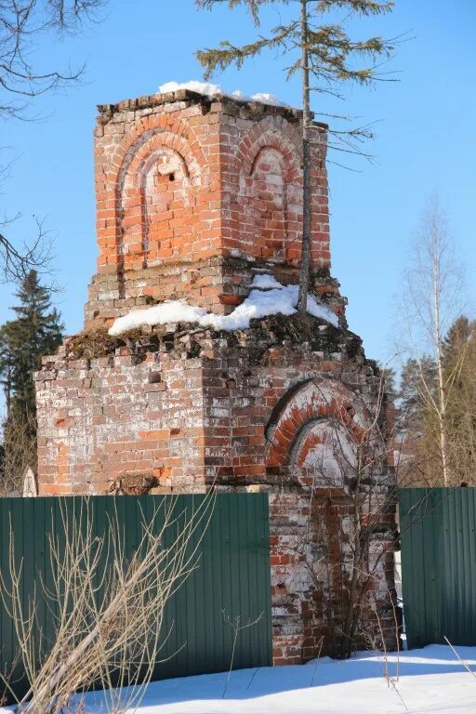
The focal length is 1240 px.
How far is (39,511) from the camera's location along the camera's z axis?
895 cm

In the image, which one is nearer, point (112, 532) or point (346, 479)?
point (112, 532)

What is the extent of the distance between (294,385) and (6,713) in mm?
4322

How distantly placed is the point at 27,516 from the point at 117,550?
92cm

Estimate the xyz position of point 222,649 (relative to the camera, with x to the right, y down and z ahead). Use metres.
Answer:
(-0.12, 2.37, 10.06)

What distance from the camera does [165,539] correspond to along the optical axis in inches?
385

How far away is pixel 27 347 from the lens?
106 feet

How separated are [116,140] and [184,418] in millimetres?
3022

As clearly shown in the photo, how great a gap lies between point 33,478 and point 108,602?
602 centimetres

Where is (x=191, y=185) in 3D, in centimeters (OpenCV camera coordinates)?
(-43, -160, 1159)

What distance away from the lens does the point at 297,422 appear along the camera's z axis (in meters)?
11.1

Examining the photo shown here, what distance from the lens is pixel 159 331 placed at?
1124 cm

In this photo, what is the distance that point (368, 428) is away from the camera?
1176 cm

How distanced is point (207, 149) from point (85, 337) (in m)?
2.12

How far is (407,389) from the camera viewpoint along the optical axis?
97.6 feet

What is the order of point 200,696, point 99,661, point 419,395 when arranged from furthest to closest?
point 419,395
point 200,696
point 99,661

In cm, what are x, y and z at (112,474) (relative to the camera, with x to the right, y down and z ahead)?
(-113, 106, 1115)

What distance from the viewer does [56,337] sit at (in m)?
32.6

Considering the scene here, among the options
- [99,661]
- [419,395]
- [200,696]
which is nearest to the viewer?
[99,661]

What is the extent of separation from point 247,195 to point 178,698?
485 centimetres

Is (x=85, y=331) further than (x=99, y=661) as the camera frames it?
Yes

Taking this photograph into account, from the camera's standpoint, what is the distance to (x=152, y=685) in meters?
9.41

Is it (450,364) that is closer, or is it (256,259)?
(256,259)
